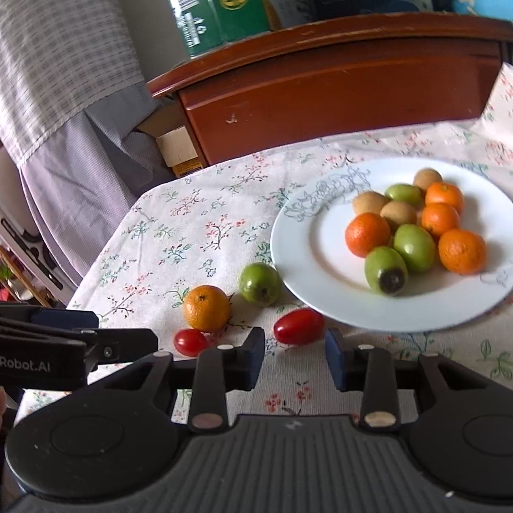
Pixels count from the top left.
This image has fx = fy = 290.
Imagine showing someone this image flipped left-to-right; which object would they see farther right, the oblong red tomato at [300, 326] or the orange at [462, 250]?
The oblong red tomato.
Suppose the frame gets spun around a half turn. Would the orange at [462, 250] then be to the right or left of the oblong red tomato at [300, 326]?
Left.
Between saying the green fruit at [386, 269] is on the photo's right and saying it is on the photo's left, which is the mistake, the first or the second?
The second.
